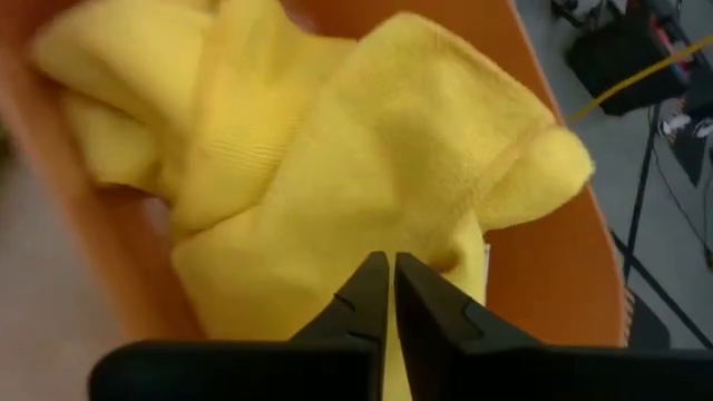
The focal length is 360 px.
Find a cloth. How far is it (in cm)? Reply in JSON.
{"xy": [325, 149], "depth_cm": 14.2}
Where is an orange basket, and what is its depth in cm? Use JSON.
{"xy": [555, 287], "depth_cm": 18.6}
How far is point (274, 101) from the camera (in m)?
0.158
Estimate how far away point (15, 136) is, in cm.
10.5
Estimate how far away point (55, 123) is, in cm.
13.3
